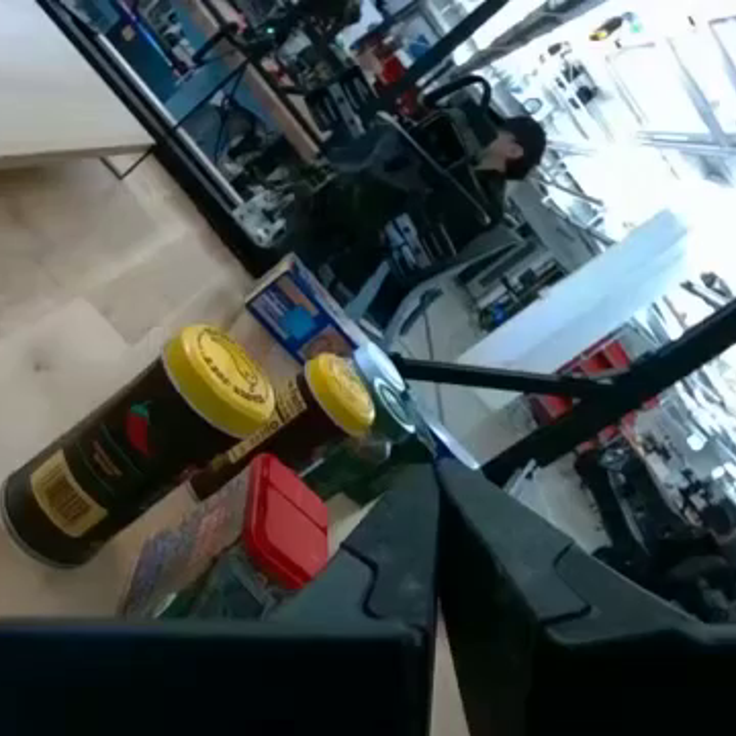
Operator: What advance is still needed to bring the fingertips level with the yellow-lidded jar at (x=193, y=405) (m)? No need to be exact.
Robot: 0.13 meters
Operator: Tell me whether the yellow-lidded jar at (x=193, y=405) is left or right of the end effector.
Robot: Left
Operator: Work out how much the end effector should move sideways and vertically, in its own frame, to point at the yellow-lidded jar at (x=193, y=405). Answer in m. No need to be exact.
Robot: Left 0.07 meters, down 0.04 meters
